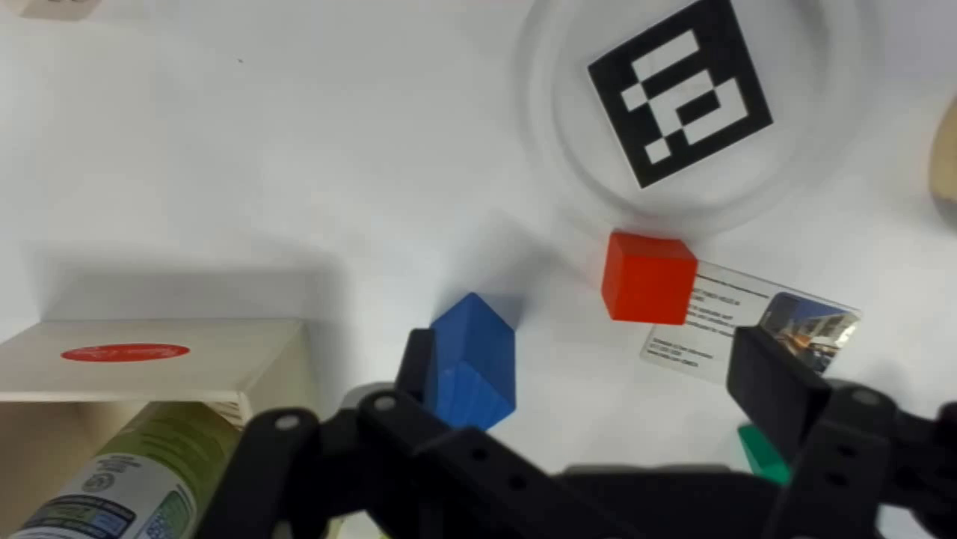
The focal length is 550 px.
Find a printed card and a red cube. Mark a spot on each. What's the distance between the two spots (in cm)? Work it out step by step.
Printed card: pixel (706, 318), depth ≈ 25.0 cm
Red cube: pixel (649, 281), depth ≈ 21.3 cm
Offset in the image plane ≈ 4.1 cm
Depth offset = 25.0 − 21.3 = 3.7 cm
Total distance = √(offset in the image plane² + depth offset²) = √(4.1² + 3.7²) = 5.5 cm
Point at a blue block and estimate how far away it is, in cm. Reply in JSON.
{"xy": [474, 360], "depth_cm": 20.8}
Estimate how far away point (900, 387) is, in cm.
25.8
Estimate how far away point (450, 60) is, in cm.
21.4
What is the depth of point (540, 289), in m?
0.250
